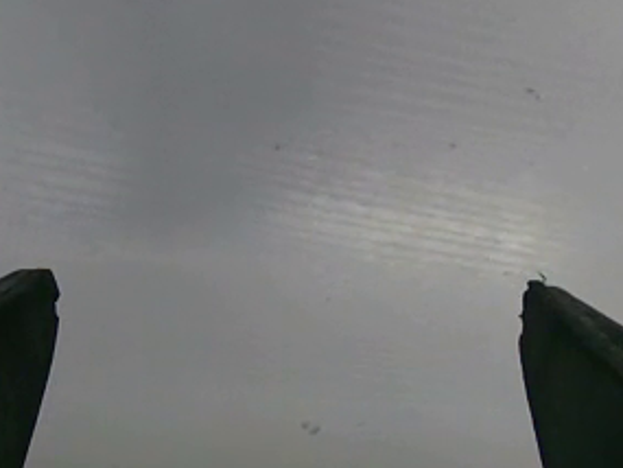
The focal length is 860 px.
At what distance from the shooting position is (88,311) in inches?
11.97

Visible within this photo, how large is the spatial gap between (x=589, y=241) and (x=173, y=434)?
7.17 inches

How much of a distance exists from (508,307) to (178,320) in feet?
0.439

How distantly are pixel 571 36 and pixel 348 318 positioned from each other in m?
0.132

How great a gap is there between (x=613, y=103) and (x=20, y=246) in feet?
0.714

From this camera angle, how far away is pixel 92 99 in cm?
26.8

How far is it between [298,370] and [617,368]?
244mm

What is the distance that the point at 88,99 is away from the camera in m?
0.268

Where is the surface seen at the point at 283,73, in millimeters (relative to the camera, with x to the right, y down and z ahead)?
(-9, -53, 279)

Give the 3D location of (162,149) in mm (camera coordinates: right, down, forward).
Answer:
(-49, -28, 282)

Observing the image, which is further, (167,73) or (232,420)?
(232,420)

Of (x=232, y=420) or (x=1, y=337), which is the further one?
(x=232, y=420)

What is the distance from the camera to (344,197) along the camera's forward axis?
0.308 metres

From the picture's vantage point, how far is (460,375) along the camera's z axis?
363mm

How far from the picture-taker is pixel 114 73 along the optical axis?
10.46 inches

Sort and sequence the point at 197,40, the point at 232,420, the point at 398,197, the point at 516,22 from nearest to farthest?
the point at 197,40
the point at 516,22
the point at 398,197
the point at 232,420

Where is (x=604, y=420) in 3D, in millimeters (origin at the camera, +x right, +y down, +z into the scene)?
(36, 23, 106)

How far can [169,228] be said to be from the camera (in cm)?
29.6

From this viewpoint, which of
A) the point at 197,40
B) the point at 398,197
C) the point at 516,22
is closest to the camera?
the point at 197,40

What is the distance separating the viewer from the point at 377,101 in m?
0.293

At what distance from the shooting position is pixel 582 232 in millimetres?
343

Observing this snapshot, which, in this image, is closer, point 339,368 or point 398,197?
point 398,197
